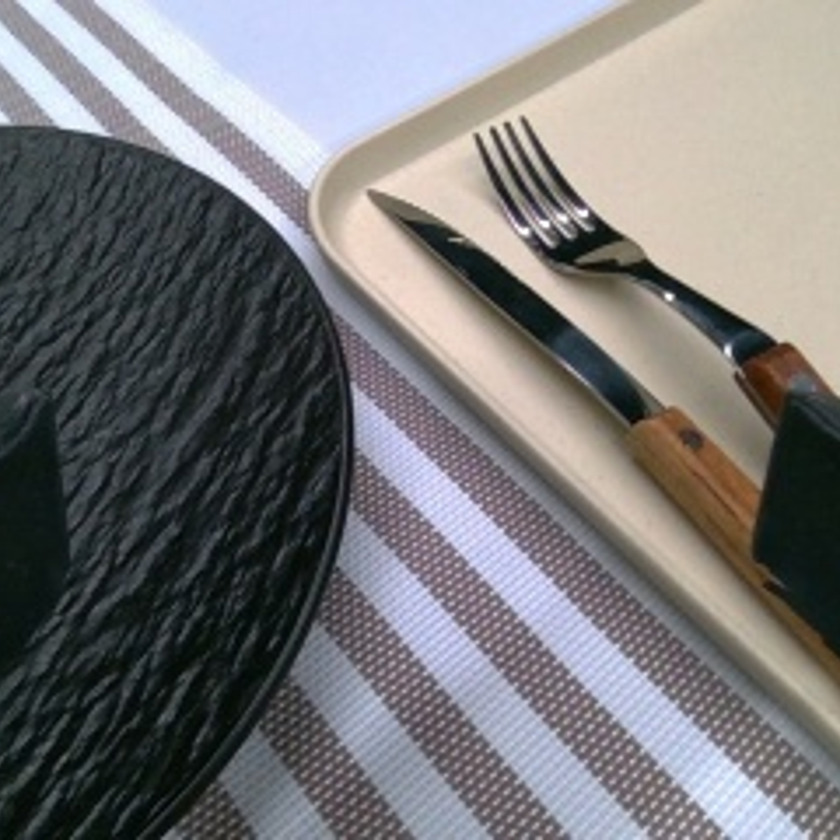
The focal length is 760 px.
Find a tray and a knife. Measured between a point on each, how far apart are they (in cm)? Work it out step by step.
Tray: at (834, 148), depth ≈ 23.7 cm
Knife: at (680, 456), depth ≈ 16.4 cm
Gap across the image ≈ 12.3 cm
Depth gap = 23.7 − 16.4 = 7.3 cm
Straight-line distance = √(gap across the image² + depth gap²) = √(12.3² + 7.3²) = 14.3 cm
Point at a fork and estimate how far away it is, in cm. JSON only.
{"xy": [582, 246], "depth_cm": 21.0}
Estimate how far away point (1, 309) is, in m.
0.197
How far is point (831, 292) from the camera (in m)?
0.206
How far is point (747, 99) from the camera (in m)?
0.250
